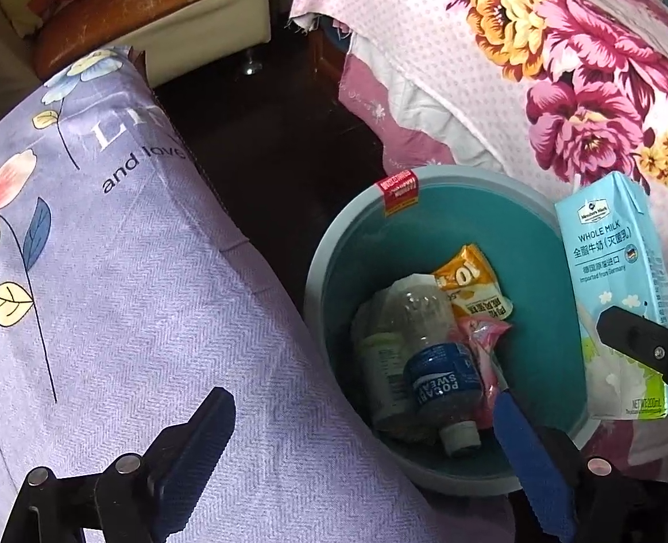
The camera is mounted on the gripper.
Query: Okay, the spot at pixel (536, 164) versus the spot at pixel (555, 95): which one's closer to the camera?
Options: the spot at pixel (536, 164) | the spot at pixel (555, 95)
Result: the spot at pixel (555, 95)
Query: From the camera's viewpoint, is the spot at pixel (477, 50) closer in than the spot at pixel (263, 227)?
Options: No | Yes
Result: Yes
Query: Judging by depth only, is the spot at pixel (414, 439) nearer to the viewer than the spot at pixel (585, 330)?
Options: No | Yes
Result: No
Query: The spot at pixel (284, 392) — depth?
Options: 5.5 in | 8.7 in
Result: 5.5 in
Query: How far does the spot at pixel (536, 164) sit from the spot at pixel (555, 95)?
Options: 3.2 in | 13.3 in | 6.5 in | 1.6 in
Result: 3.2 in
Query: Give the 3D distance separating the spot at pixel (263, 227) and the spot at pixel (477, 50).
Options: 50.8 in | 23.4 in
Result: 23.4 in
